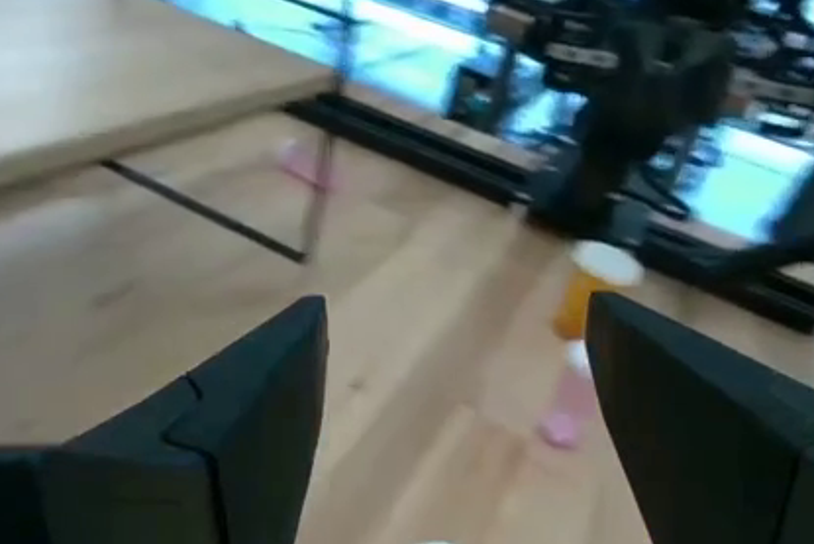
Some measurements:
Q: Turned upside down, would this picture show the white cap at x=603, y=262 on the gripper's left?
A: yes
Q: If you push the pink bottle at x=573, y=409 sideways from its right side, as seen from the camera, does it move away from the gripper or toward the gripper?
A: toward the gripper
Q: If I pad the canvas so the white cap at x=603, y=262 ends up centred, which side needs the extra padding, left or right?
A: right
